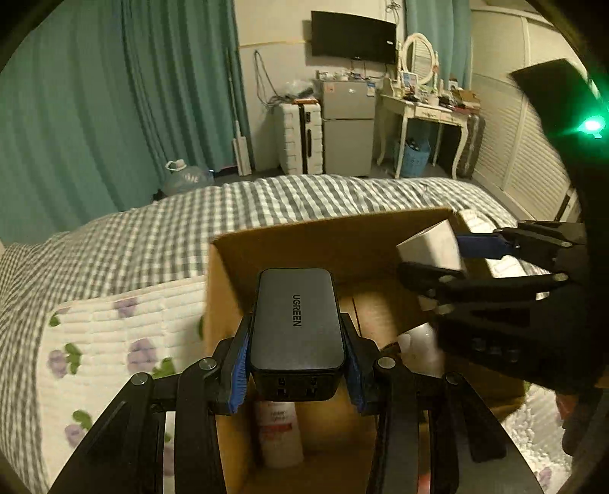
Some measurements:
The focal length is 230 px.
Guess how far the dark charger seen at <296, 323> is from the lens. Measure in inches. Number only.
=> 3.9
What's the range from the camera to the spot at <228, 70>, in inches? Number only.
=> 53.1
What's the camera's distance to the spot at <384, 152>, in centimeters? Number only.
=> 189.1
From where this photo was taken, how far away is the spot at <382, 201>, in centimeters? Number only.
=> 36.3
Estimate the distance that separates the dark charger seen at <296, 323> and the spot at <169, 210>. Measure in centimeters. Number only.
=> 35.6
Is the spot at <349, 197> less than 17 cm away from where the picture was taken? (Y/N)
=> N
